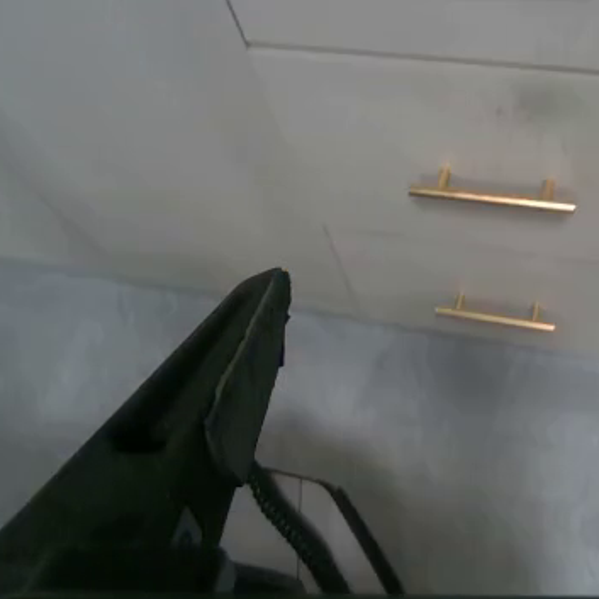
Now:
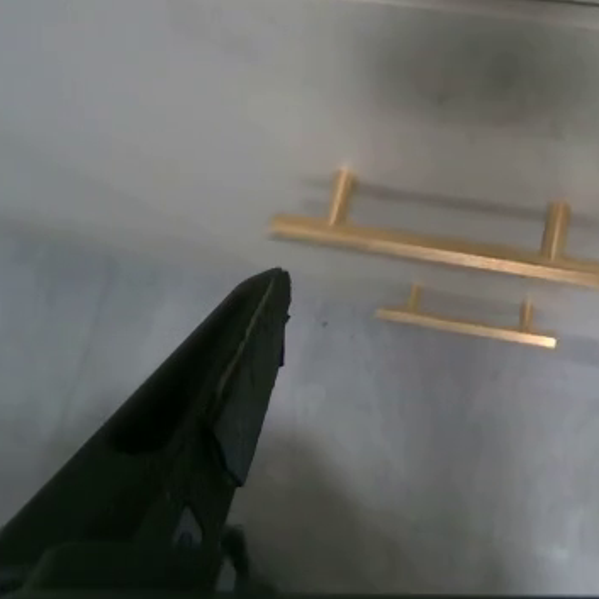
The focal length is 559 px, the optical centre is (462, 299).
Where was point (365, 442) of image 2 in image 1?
[407, 451]
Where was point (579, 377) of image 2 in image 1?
[577, 406]
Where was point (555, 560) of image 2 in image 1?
[562, 547]
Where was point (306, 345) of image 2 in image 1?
[364, 380]
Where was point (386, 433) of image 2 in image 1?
[424, 445]
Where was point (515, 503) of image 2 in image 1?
[528, 500]
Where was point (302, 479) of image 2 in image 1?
[355, 482]
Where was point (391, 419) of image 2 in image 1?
[428, 435]
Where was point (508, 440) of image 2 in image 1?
[521, 451]
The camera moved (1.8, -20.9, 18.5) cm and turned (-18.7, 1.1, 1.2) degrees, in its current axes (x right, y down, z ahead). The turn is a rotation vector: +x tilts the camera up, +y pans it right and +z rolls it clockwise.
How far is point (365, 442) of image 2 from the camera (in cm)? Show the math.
Match in image 1: (407, 451)
Lens distortion: small
With the camera's turn undone = (407, 451) rotated by (18.7, -1.1, -1.2) degrees = (399, 266)
Shift in y = 266 - 442 = -176 px
Pixels from centre = 266 - 299 = -33 px
Depth = (focal length · move down - pixels from centre · move ahead) / shift = (559 · (-20.9) - (-33) · 18.5) / (-176) = (-11683.1 - (-610.5)) / (-176) = -11072.6 / (-176) = 62.9 cm
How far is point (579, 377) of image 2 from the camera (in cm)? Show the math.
Match in image 1: (577, 406)
Lens distortion: small
With the camera's turn undone = (577, 406) rotated by (18.7, -1.1, -1.2) degrees = (565, 219)
Shift in y = 219 - 377 = -158 px
Pixels from centre = 219 - 299 = -80 px
Depth = (focal length · move down - pixels from centre · move ahead) / shift = (559 · (-20.9) - (-80) · 18.5) / (-158) = (-11683.1 - (-1480)) / (-158) = -10203.1 / (-158) = 64.6 cm
